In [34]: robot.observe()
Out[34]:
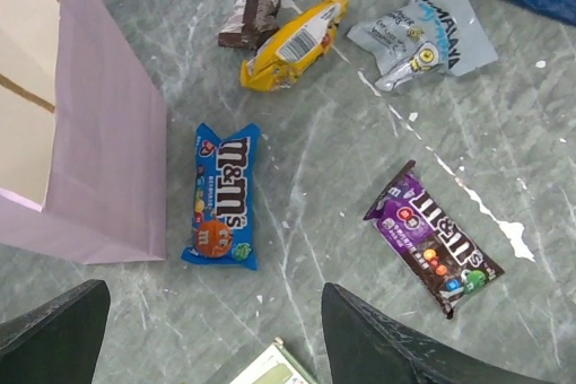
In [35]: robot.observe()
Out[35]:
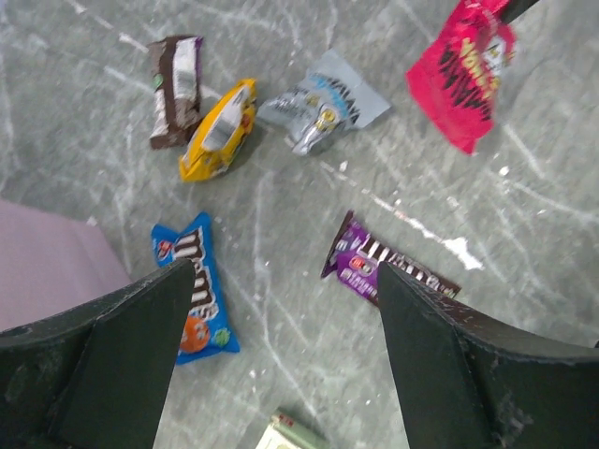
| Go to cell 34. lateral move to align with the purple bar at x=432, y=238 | Right: 153 mm |
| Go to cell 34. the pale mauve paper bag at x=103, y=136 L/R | Left |
